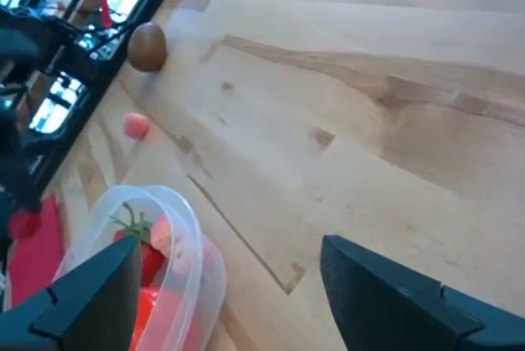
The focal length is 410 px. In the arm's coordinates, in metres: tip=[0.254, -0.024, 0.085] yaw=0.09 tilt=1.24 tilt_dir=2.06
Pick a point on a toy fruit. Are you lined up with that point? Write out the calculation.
Toy fruit: pixel (154, 259)
Going straight down, the gripper lands at: (421, 337)
Gap right in the image ~ -0.148 m
Gap up in the image ~ 0.086 m
Image right, in the arm's axes = (cos(yaw), sin(yaw)) = (cos(0.09), sin(0.09)) = (0.996, 0.090)
Image up, in the arm's axes = (-sin(yaw), cos(yaw)) = (-0.090, 0.996)
Move = gap right * image right + gap up * image up = -0.148 * (0.996, 0.090) + 0.086 * (-0.090, 0.996) = (-0.155, 0.072) m
Goal = tip + move = (0.254, -0.024) + (-0.155, 0.072) = (0.099, 0.048) m
Distance to move = sqrt((-0.155)**2 + 0.072**2) = 0.171 m
Lined up (within 0.02 m)? 0.171 >= 0.02, so no
